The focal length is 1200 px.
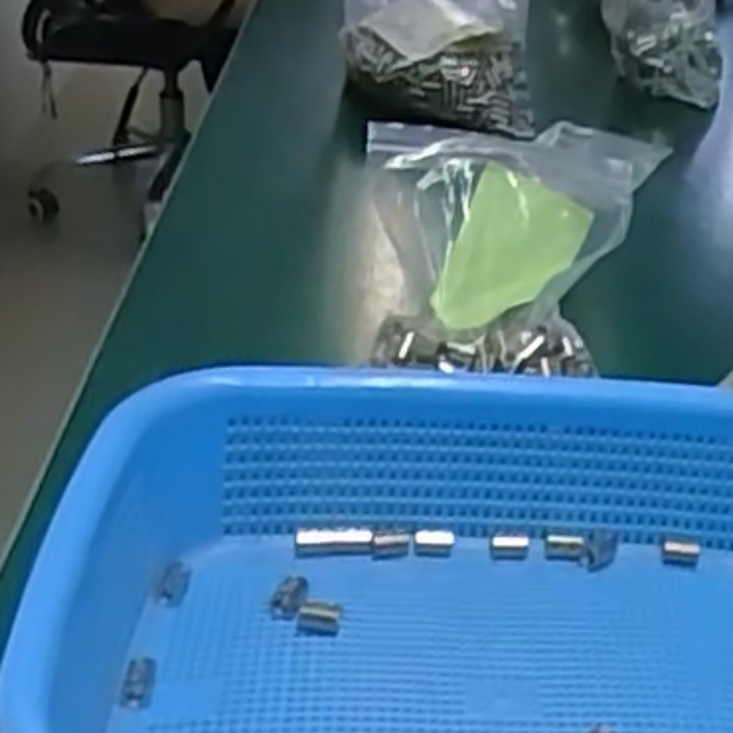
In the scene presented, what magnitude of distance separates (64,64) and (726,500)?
225.5cm

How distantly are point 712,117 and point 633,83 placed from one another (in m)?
0.09

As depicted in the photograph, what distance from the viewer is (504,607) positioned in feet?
1.59

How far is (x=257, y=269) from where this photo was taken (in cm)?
74.6

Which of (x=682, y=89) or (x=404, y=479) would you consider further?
(x=682, y=89)

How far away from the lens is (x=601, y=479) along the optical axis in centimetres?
48.8

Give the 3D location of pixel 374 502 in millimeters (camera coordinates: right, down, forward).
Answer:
(4, 54, 495)

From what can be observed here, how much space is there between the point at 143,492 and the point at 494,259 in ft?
0.79

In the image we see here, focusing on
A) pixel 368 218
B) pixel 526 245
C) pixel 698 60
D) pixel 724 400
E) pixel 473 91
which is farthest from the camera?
pixel 698 60

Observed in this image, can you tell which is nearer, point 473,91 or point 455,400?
point 455,400

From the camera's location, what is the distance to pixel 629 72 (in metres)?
1.08

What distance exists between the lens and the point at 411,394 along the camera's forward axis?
0.47 m

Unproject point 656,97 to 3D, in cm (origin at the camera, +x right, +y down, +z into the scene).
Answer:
(26.7, -24.7, 107.1)

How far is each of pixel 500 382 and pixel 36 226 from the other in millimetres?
2524

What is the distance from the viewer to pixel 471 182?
0.63 metres

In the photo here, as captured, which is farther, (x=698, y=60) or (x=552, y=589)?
(x=698, y=60)

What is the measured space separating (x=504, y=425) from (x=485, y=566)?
57mm

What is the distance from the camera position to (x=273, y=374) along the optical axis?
475 mm

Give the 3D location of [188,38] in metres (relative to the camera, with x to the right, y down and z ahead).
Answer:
(-0.361, -0.666, 2.434)

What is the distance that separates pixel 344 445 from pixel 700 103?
2.324 ft

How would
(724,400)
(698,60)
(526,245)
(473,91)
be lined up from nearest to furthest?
(724,400)
(526,245)
(473,91)
(698,60)

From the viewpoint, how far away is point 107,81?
248.4cm

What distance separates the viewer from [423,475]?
19.32 inches
